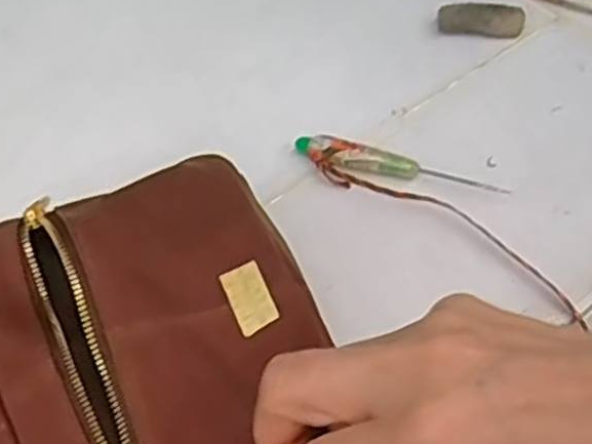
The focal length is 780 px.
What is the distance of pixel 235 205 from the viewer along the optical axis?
0.33 meters

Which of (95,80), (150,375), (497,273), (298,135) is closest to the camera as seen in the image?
(150,375)

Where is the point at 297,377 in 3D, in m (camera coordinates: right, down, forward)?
(0.000, 0.044, 0.217)

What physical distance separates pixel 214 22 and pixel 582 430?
387mm

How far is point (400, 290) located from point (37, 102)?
0.26m

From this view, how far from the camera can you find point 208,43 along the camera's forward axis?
1.630ft

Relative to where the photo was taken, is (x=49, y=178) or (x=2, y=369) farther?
(x=49, y=178)

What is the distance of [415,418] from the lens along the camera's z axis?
7.52 inches

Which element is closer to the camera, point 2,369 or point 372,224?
point 2,369

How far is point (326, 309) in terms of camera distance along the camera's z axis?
374mm

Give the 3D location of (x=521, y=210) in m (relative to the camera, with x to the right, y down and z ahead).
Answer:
(0.113, -0.005, 0.382)

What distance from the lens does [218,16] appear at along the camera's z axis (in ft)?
1.69

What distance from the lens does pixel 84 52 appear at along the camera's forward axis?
509 mm

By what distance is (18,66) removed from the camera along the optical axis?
51.0 centimetres

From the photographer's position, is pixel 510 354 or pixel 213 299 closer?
pixel 510 354

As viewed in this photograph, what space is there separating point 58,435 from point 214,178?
0.12m

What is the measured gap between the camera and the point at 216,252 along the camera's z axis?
1.012ft

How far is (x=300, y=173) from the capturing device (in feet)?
1.39

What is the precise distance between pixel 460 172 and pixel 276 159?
0.329 feet

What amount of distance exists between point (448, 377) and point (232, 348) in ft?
0.36

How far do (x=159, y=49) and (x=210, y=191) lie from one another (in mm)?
200

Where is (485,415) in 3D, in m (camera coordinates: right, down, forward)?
(0.048, 0.049, 0.191)

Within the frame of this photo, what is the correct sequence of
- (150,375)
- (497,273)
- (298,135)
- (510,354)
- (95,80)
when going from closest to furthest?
(510,354) → (150,375) → (497,273) → (298,135) → (95,80)
